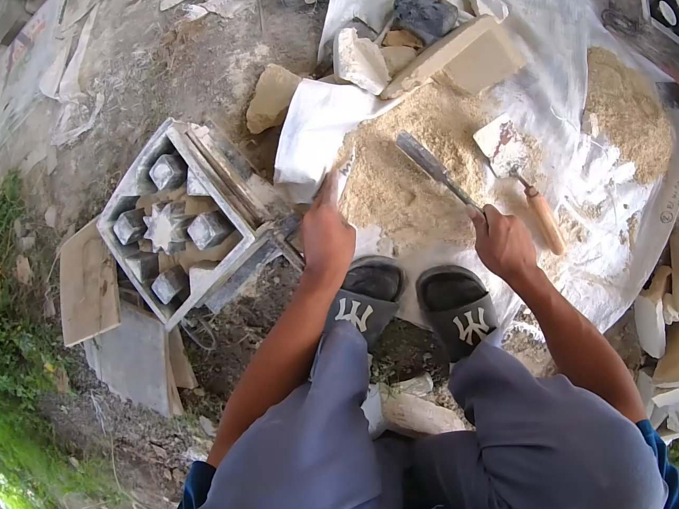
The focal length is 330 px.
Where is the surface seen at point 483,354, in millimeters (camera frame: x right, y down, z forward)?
(183, 132, 377)

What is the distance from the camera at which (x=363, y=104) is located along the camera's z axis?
17.15 inches

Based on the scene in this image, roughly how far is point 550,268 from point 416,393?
34.8 centimetres

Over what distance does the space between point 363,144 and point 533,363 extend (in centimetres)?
54.5

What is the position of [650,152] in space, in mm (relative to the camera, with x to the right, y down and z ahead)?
(609, -210, 396)

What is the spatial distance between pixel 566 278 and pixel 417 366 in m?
0.335

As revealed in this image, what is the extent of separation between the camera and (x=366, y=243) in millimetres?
528

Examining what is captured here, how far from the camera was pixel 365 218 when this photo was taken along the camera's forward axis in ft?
1.715

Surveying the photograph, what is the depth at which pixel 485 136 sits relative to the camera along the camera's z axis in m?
0.439

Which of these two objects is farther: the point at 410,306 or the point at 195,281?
the point at 410,306

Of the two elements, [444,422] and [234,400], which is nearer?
[234,400]

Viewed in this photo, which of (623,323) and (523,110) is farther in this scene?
(623,323)

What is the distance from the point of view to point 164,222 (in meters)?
0.421

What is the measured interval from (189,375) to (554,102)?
882mm

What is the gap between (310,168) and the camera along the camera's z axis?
0.467 m

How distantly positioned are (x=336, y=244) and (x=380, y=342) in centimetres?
22.5

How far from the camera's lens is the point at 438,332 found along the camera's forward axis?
1.697ft

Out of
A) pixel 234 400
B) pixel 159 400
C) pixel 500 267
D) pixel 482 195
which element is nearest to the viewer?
pixel 234 400

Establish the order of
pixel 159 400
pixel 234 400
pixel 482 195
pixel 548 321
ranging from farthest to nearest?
pixel 159 400, pixel 482 195, pixel 548 321, pixel 234 400

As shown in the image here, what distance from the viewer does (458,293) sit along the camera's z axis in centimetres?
49.8

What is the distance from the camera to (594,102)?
1.331 ft

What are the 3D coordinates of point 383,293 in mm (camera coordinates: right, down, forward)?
(69, 62, 511)

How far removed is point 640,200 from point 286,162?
0.692 metres
